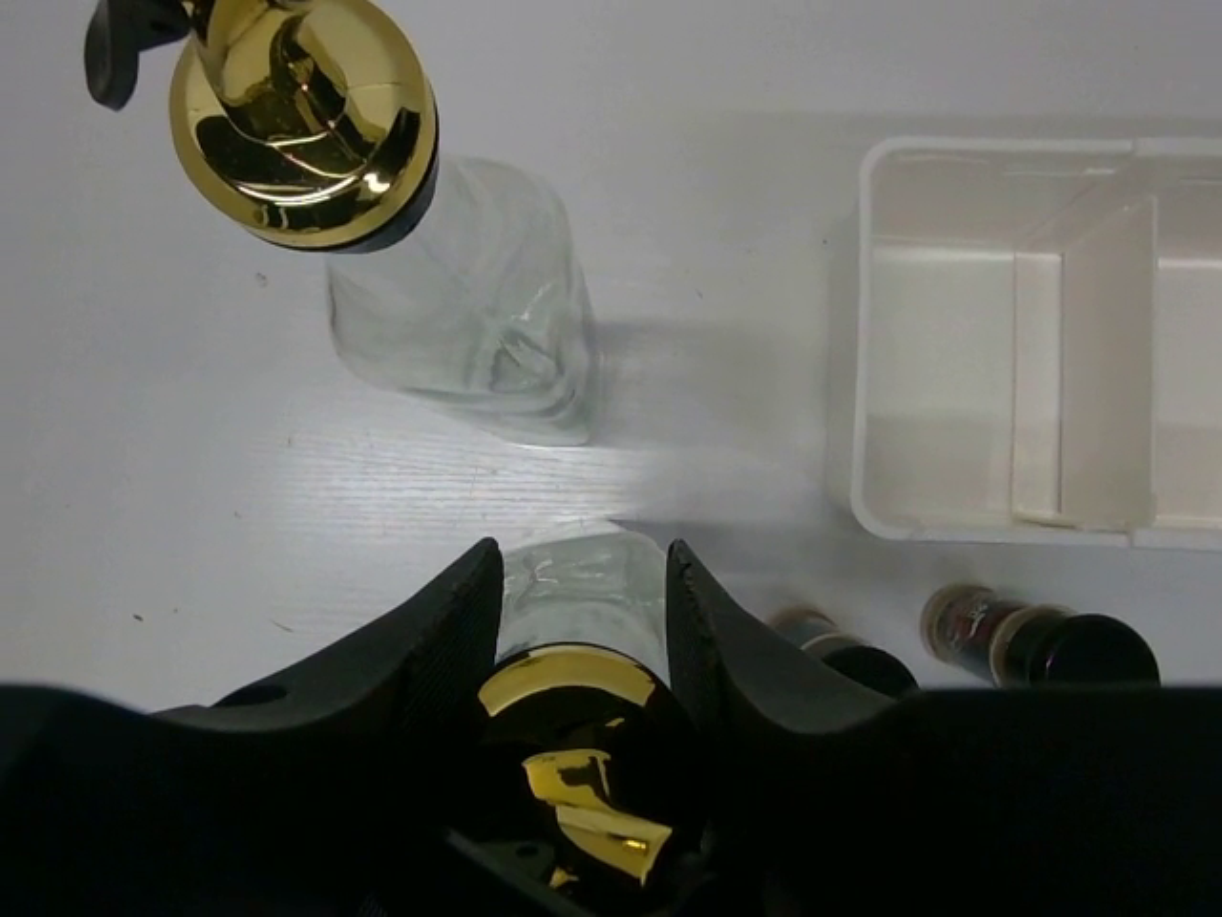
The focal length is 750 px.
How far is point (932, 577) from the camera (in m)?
0.35
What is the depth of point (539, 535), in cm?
35.4
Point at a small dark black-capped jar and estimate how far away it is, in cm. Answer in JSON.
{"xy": [1020, 644], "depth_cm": 25.9}
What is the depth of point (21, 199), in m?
0.37
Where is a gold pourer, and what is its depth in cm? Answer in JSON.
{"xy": [302, 109], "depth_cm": 9.4}
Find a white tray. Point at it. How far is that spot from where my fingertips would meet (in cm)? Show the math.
Where the fingertips would meet: at (580, 549), depth ≈ 14.9 cm
White tray: at (1033, 396), depth ≈ 34.6 cm
Ahead = object depth - fingertip depth = 34.6 - 14.9 = 19.7 cm
Right of the fingertips ≈ 20.2 cm
Down from the fingertips ≈ -4.9 cm
Distance = √(ahead² + right² + down²) = √(19.7² + 20.2² + (-4.9)²) = 28.6 cm
